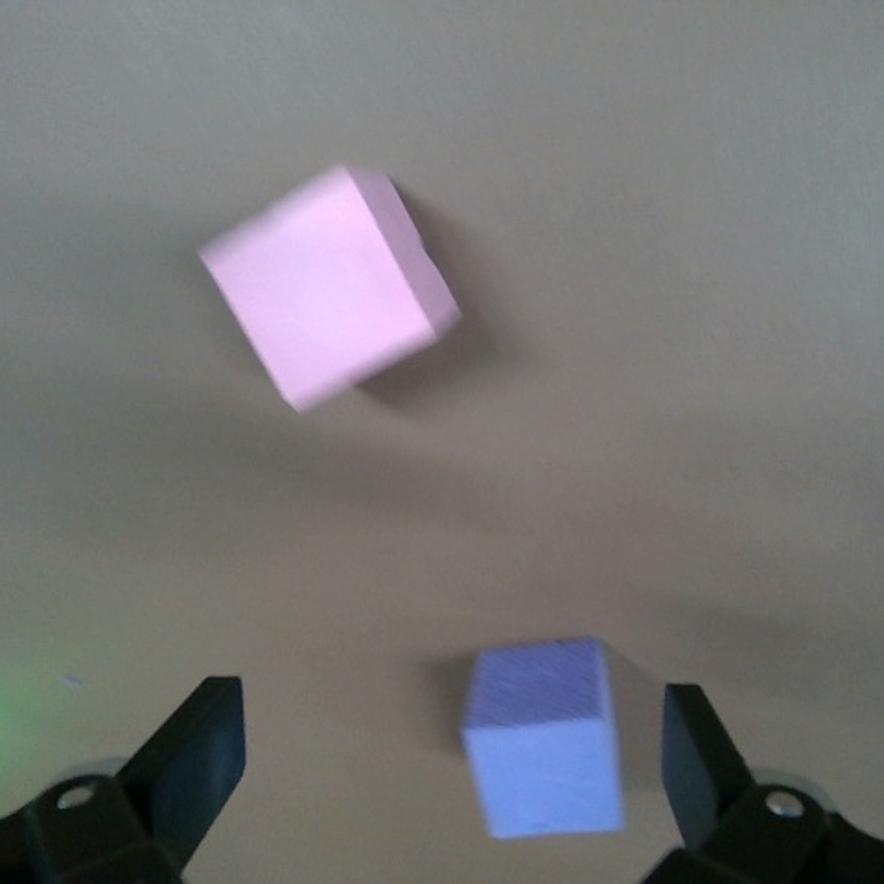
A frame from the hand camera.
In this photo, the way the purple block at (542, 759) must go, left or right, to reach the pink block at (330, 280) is left.
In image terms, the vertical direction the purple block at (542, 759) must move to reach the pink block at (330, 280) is up.
